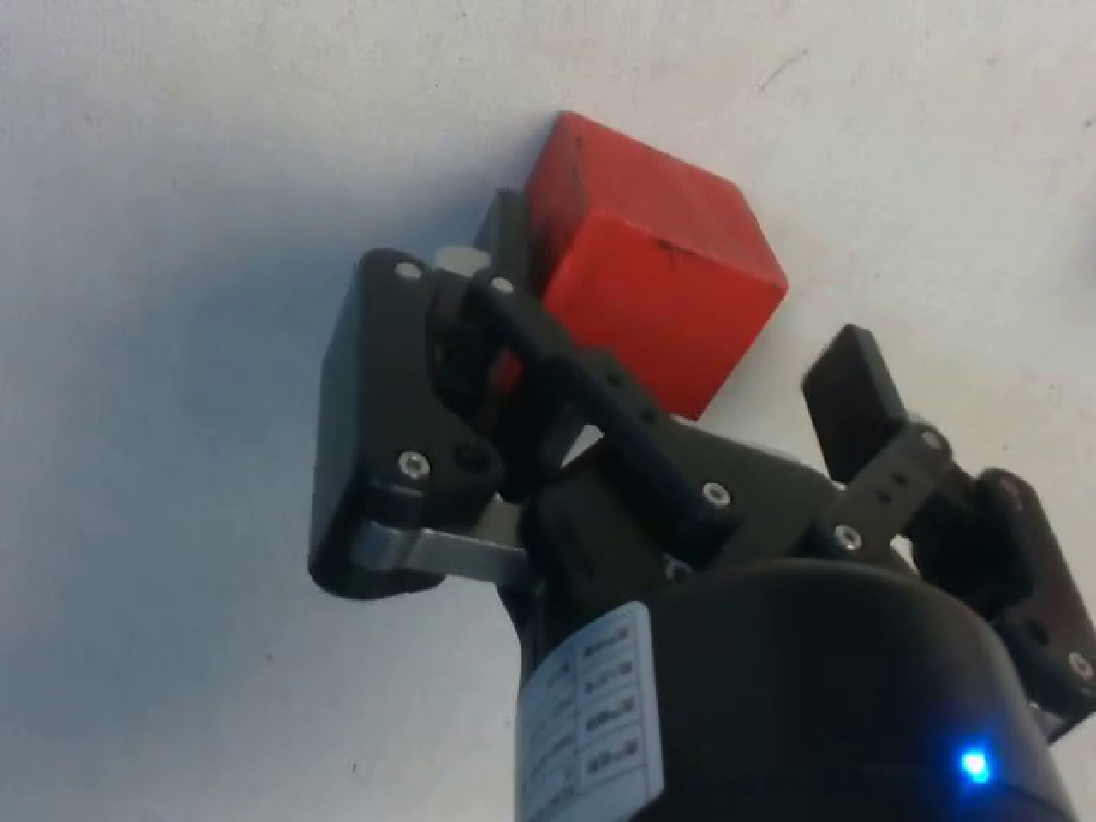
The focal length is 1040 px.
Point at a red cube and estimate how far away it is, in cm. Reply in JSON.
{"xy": [660, 273], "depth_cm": 21.3}
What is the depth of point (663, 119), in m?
0.25
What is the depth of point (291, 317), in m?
0.27
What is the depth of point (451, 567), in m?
0.15
